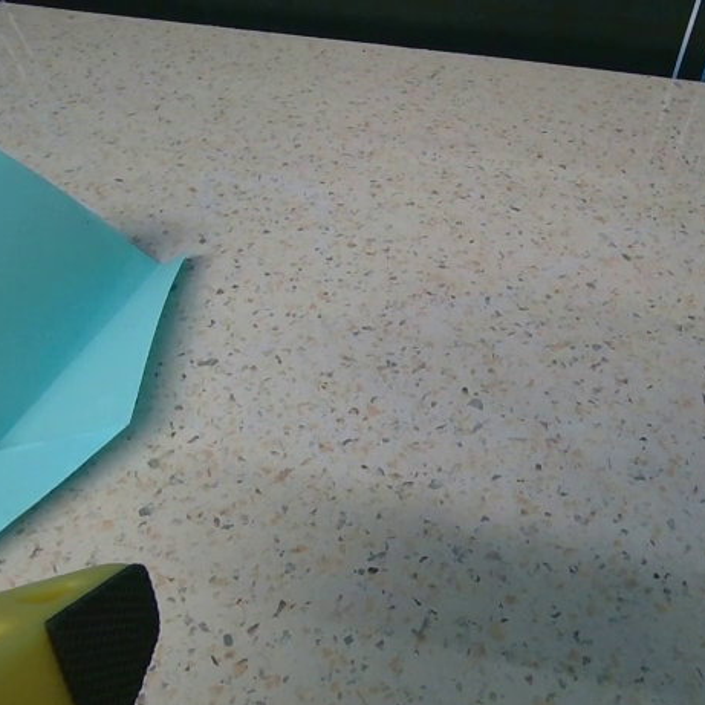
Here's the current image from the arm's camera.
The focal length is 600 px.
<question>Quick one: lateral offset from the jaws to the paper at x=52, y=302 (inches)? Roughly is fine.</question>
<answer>Left 6 in</answer>
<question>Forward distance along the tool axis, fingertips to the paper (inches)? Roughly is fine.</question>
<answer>5 in</answer>
